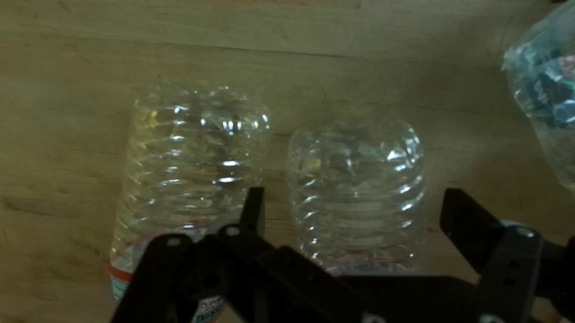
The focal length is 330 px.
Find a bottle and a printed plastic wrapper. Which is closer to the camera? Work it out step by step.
Bottle: pixel (356, 183), depth ≈ 20.0 cm
Printed plastic wrapper: pixel (540, 57), depth ≈ 13.6 cm
Comparison: 13.6 < 20.0
Closer to the camera: printed plastic wrapper
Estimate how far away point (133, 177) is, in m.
0.21
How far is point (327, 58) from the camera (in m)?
0.17
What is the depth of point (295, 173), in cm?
20.2
